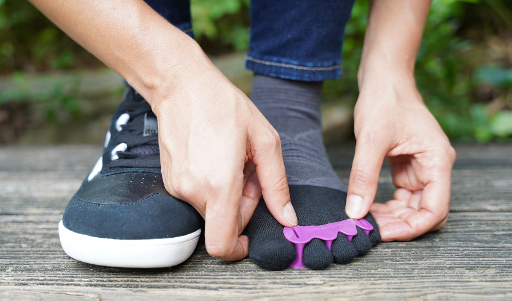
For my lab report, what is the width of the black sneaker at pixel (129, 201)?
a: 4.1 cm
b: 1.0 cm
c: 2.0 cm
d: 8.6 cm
d
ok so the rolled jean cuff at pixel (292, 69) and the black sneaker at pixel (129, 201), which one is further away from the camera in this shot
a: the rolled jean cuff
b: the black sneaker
a
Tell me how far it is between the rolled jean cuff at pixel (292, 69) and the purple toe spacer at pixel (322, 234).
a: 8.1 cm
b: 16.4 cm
b
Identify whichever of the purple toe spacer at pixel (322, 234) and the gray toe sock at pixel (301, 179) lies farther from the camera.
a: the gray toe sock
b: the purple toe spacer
a
